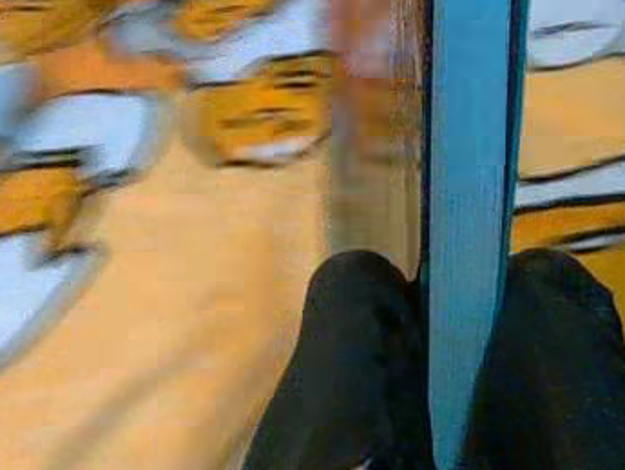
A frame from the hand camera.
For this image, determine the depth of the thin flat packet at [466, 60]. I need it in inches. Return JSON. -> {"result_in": 2.6}
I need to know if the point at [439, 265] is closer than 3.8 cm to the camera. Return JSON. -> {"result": false}
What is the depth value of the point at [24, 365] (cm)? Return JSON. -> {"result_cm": 34.3}
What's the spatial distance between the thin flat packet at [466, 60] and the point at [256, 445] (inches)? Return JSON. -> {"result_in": 1.6}
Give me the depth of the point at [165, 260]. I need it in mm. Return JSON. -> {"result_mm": 363}
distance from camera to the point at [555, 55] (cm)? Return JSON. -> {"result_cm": 40.3}
